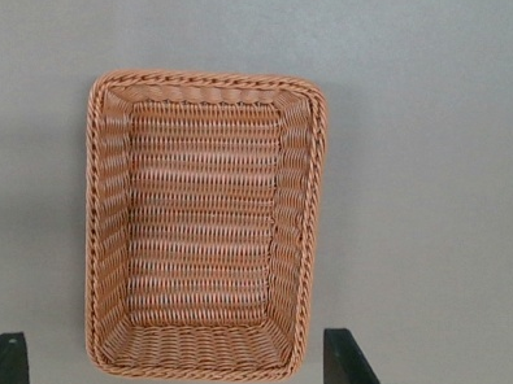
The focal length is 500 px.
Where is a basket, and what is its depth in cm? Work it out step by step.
Location: (204, 161)
Opposite edges: (198, 378), (208, 73)
Apparent size = sqrt((208 - 198)**2 + (378 - 73)**2) = 305 px
Physical size ~ 34.1 cm
Distance = focal length * physical size / apparent size = 500 * 34.1 / 305 = 55.9 cm
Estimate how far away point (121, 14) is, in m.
0.555
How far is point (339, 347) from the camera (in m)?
0.133
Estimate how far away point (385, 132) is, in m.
0.578
